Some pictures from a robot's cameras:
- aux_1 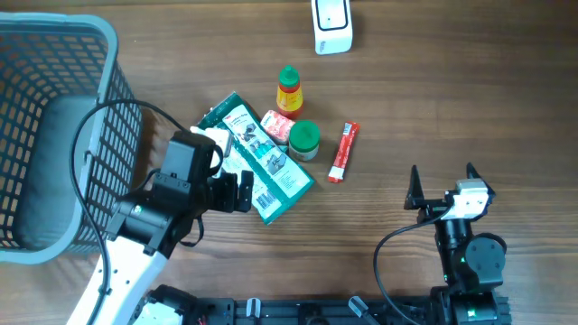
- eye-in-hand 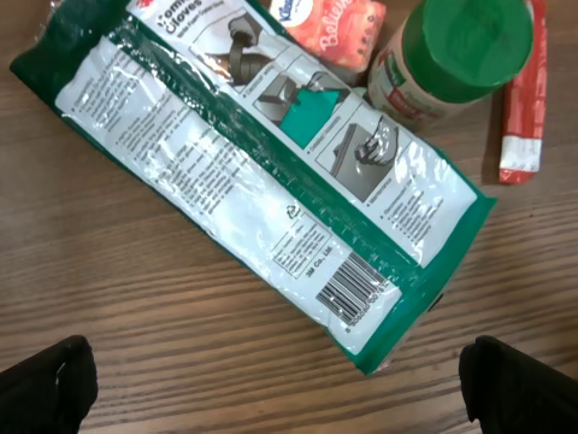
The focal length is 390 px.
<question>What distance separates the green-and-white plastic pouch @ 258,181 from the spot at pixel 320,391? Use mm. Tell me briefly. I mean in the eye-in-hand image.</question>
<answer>About 147 millimeters apart.</answer>
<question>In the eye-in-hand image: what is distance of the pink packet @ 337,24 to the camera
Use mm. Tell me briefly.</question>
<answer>Looks like 256 millimeters.</answer>
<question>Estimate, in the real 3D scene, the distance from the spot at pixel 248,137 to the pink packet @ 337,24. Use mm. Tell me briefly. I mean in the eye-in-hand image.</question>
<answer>Somewhere around 104 millimeters.</answer>
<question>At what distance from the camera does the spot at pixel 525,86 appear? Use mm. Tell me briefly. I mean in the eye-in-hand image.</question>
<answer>About 292 millimeters from the camera.</answer>
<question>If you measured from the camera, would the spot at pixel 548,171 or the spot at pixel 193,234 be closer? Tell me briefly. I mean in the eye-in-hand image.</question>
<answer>Looks like the spot at pixel 193,234.</answer>
